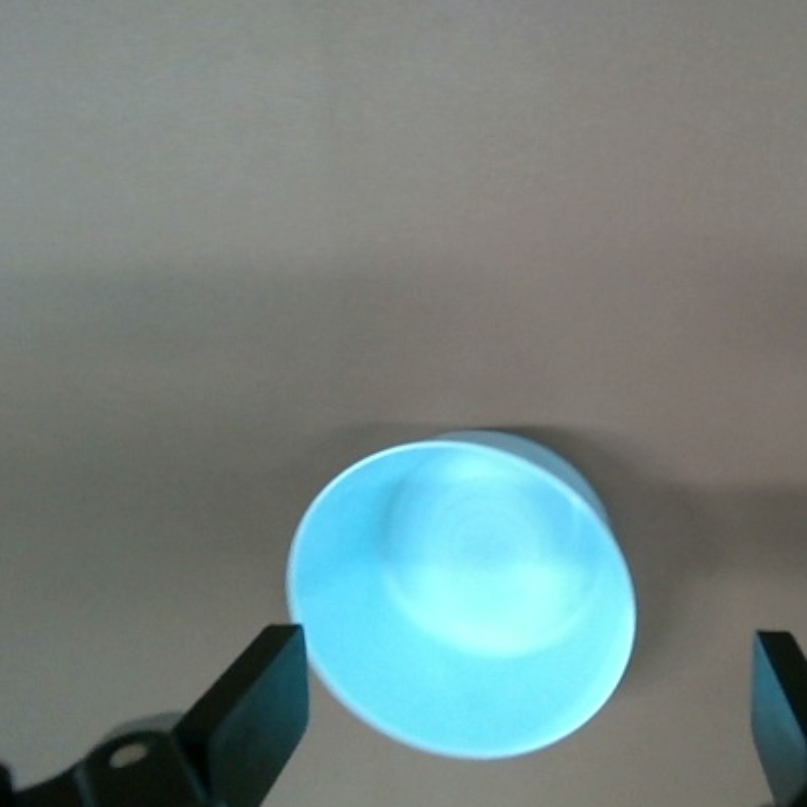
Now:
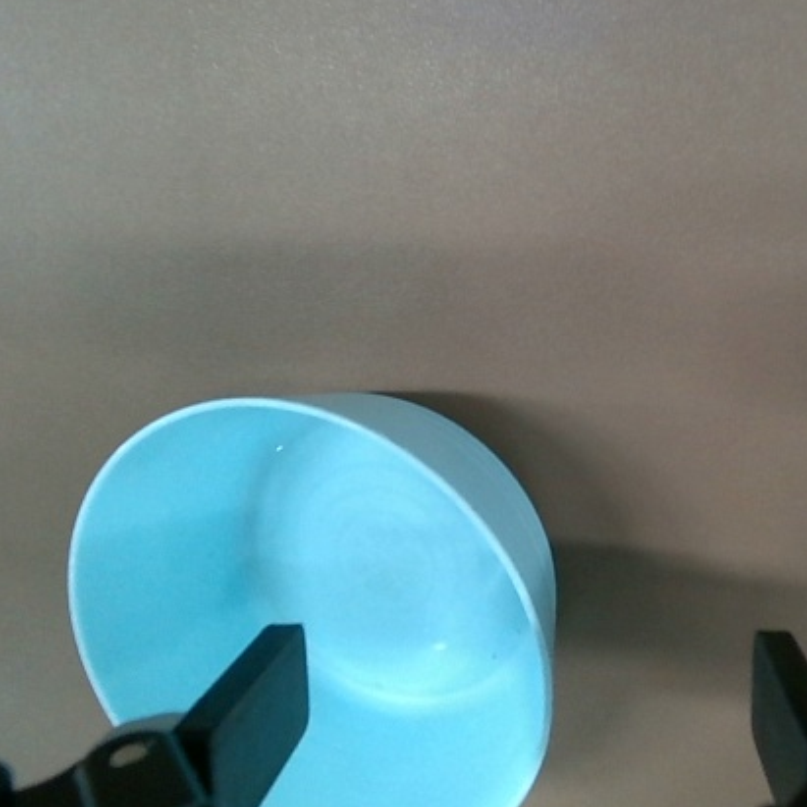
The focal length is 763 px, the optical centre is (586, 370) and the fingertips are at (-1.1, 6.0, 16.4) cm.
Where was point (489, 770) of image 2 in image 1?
[573, 688]
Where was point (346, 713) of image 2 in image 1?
[463, 660]
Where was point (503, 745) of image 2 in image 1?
[582, 668]
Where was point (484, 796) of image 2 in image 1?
[568, 707]
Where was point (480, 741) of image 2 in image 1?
[565, 667]
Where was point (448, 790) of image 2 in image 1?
[550, 700]
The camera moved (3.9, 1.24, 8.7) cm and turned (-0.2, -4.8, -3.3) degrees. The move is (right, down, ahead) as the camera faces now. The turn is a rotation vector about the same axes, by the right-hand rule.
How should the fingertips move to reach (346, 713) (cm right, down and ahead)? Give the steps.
Same point in image 1: (463, 660)
Lens distortion: small
Without the rotation = (463, 660) rotated by (0.2, 4.8, 3.3) degrees = (512, 648)
Disparity in x = 512 - 346 = 166 px
Pixels from centre = 512 - 586 = -74 px
Depth = (focal length * move right - pixels from centre * move ahead) / disparity = (763 * 3.9 - (-74) * 8.7) / 166 = (2975.7 - (-643.8)) / 166 = 3619.5 / 166 = 21.8 cm
Right of the camera = (x - centre x) * depth / focal length = (346 - 586) * 21.8 / 763 = -6.9 cm
Down from the camera = (y - centre y) * depth / focal length = (713 - 370) * 21.8 / 763 = 9.8 cm
From the fingertips = (right, down, depth) - fingertips = (-6.9, 9.8, 21.8) - (-1.1, 6.0, 16.4) = (-5.8, 3.8, 5.4) cm
Would the fingertips close on that exact spot? no
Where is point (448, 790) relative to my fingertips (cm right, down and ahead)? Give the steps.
Same point in image 1: (550, 700)
Lens distortion: small
Without the rotation = (550, 700) rotated by (0.2, 4.8, 3.3) degrees = (595, 696)
Disparity in x = 595 - 448 = 147 px
Pixels from centre = 595 - 586 = 9 px
Depth = (focal length * move right - pixels from centre * move ahead) / disparity = (763 * 3.9 - 9 * 8.7) / 147 = (2975.7 - 78.3) / 147 = 2897.4 / 147 = 19.7 cm
Right of the camera: about -3.6 cm
Down from the camera: about 11.0 cm
From the fingertips = (right, down, depth) - fingertips = (-3.6, 11.0, 19.7) - (-1.1, 6.0, 16.4) = (-2.5, 5.0, 3.3) cm
Would the fingertips close on that exact spot? no
